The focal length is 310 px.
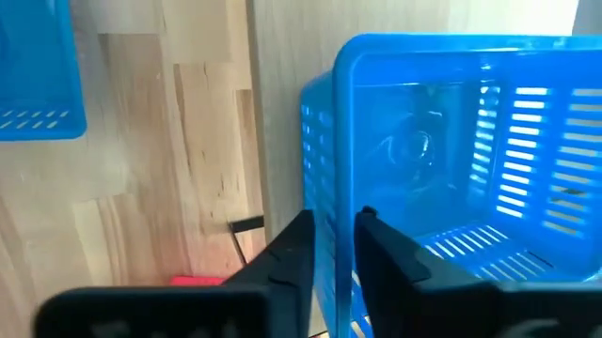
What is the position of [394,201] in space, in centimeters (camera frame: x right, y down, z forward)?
(4.8, 1.6, 16.3)

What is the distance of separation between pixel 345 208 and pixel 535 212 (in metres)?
0.148

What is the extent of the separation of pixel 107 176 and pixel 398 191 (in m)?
0.216

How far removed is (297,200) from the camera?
138 mm

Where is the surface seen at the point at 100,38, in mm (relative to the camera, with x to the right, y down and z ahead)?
(-143, -92, 211)

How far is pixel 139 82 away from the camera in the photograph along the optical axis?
0.228m

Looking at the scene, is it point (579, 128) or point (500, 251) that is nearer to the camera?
point (579, 128)

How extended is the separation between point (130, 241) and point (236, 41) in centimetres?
18.9

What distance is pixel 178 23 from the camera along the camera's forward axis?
0.749 feet

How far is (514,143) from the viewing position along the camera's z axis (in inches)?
6.73

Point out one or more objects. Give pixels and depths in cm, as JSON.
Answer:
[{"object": "shelf plank", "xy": [281, 112], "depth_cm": 12.5}]

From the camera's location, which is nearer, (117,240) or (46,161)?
(46,161)

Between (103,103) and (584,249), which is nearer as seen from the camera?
(584,249)

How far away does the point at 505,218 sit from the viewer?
0.181m

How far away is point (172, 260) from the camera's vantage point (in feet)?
0.905

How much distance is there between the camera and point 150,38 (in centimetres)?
22.4

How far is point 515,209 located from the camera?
0.176m
